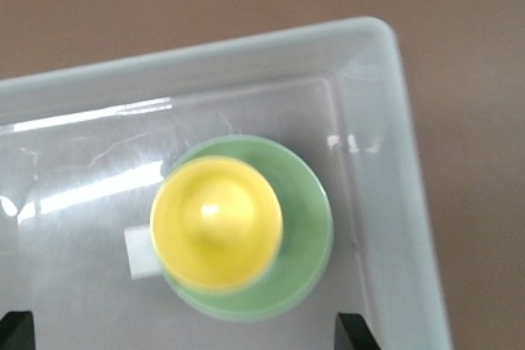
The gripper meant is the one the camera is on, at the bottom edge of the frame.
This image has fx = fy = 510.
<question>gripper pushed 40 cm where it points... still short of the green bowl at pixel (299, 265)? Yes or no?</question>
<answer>No</answer>
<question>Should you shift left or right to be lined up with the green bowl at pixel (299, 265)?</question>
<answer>right</answer>
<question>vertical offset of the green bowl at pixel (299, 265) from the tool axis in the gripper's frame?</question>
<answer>Down by 2.8 cm</answer>
